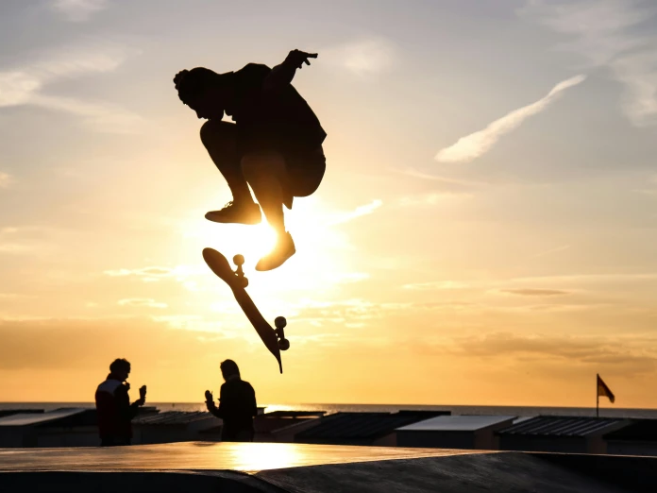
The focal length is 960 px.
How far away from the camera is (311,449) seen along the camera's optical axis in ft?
30.7

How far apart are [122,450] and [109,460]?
2.26 m

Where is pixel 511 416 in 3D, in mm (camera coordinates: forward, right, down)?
(25714, 4892, 4563)

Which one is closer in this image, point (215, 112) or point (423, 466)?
point (423, 466)

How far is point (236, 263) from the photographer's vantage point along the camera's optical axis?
1207 centimetres

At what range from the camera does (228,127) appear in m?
11.4

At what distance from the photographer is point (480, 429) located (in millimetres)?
23126

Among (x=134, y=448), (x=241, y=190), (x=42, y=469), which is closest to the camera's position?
(x=42, y=469)

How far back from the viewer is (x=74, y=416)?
28.3 meters

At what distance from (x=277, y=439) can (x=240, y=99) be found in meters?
16.6

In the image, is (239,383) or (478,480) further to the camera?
(239,383)

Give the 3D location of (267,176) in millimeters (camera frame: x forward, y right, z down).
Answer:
(11041, -702, -811)

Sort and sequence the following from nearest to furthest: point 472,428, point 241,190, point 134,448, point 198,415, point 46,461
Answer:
point 46,461 < point 134,448 < point 241,190 < point 472,428 < point 198,415

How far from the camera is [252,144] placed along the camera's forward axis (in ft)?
36.0

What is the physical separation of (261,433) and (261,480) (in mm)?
22385

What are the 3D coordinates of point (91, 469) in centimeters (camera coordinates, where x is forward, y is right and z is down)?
(595, -148, 139)

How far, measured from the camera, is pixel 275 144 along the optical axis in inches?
431

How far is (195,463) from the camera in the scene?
6684 millimetres

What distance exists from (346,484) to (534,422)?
19204 mm

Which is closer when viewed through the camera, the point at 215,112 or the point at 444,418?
the point at 215,112

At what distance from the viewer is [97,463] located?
6803 millimetres

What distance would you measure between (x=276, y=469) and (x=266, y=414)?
25.6m

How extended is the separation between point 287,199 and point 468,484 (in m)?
5.13
